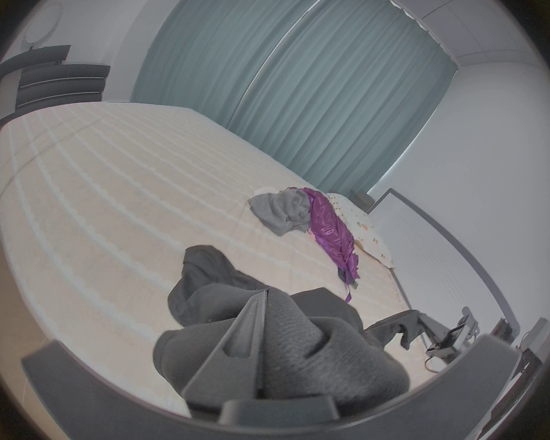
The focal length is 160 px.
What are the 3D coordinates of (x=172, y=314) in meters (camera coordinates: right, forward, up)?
(-0.142, 0.169, -0.131)

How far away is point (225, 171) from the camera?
1.879ft

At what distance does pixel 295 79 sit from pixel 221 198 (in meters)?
1.51

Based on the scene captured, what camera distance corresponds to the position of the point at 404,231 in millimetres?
914

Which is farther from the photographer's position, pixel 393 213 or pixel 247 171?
pixel 393 213

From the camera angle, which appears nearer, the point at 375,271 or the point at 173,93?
the point at 375,271

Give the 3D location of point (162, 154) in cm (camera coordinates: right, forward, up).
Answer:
(-36.4, 41.0, 21.2)

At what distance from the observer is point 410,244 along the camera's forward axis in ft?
2.69

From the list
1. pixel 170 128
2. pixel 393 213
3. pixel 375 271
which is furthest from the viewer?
pixel 393 213

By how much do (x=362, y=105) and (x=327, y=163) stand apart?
27.94 inches

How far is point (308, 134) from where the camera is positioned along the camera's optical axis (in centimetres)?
141.7

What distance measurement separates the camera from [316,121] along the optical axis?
4.395 ft

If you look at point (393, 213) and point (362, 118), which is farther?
point (362, 118)

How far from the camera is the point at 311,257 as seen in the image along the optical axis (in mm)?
481

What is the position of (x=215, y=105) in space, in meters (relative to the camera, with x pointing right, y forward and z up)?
(-0.631, 1.350, 1.216)

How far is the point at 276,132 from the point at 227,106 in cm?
59.1

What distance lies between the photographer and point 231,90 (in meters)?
1.26

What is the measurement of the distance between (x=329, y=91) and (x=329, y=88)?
3.1 cm

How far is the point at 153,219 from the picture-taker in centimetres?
25.3

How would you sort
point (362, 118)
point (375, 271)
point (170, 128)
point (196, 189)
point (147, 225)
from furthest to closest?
point (362, 118)
point (375, 271)
point (170, 128)
point (196, 189)
point (147, 225)

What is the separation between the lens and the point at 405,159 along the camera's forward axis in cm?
124.8

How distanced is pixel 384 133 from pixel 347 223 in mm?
1217

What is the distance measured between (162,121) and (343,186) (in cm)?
172.1
